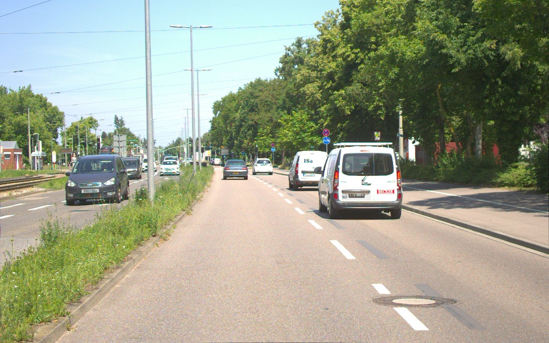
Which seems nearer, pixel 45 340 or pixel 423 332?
pixel 45 340

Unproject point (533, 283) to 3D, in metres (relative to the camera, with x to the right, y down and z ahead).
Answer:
(3.10, 1.37, 11.65)

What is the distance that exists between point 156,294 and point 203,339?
2691 mm

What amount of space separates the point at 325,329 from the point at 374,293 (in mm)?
2547

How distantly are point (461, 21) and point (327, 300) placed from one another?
88.6 feet

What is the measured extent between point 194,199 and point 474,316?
68.7 feet

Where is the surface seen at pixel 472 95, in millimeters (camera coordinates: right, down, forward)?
(8567, -3067, 41999)

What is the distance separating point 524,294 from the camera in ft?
35.5

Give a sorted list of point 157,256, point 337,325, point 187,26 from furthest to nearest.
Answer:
point 187,26 > point 157,256 > point 337,325

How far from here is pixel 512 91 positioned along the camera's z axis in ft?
124

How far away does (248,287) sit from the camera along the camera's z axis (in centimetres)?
1134

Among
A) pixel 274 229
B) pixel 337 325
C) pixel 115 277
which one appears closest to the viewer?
pixel 337 325

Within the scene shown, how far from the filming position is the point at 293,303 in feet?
33.1

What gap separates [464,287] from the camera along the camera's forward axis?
1138cm

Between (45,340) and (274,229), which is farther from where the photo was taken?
(274,229)

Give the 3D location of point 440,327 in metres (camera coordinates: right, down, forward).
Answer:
(1.51, 1.42, 8.80)

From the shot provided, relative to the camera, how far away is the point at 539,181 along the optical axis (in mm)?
36656

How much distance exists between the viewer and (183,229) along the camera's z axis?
2018cm

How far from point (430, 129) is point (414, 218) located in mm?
29730

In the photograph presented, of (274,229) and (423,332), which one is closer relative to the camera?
(423,332)

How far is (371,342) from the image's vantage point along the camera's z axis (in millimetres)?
8018

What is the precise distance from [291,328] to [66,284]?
2.79m

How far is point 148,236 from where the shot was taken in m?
15.8
